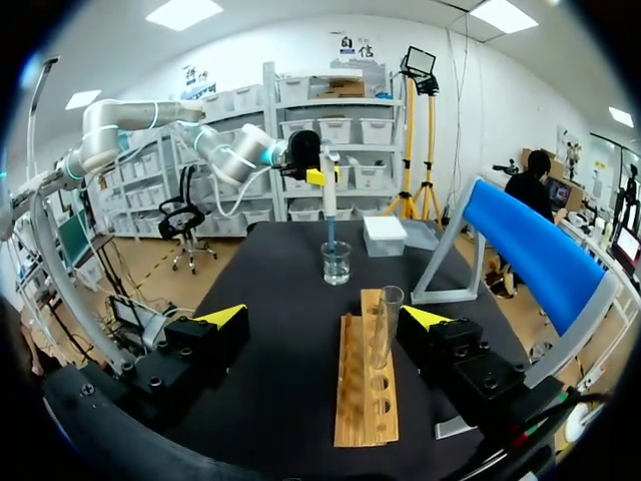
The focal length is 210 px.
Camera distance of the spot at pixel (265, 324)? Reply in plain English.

The spot at pixel (265, 324) appears at a camera distance of 0.38 meters.

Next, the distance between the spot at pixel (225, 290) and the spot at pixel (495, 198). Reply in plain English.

distance from the spot at pixel (225, 290) to the spot at pixel (495, 198) is roughly 0.56 meters

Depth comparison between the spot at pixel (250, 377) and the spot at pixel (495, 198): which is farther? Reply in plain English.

Comparing the spot at pixel (250, 377) with the spot at pixel (495, 198), the object at greater depth is the spot at pixel (250, 377).

